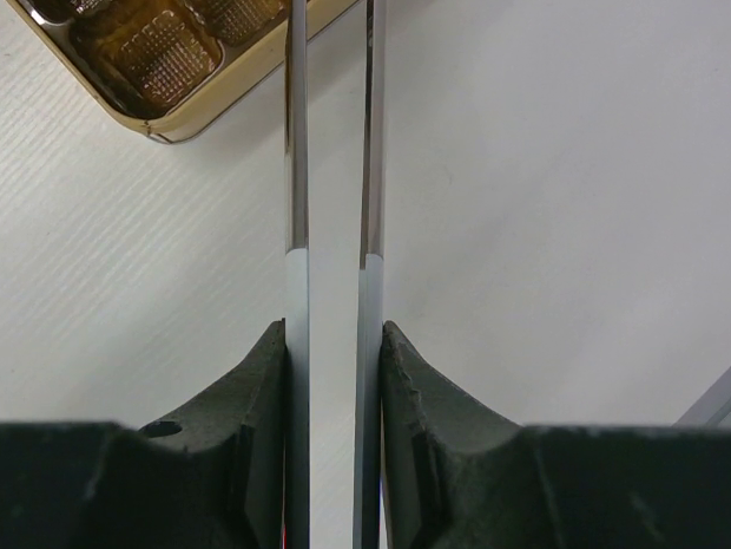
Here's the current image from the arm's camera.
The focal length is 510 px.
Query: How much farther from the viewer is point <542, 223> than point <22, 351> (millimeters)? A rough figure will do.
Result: 47 mm
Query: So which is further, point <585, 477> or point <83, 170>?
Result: point <83, 170>
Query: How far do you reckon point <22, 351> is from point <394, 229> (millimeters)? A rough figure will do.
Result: 188 mm
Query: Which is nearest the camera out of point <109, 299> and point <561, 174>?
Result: point <109, 299>
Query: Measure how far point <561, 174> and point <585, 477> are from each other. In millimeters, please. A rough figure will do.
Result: 268 mm
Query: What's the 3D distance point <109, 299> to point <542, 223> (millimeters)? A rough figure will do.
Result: 225 mm
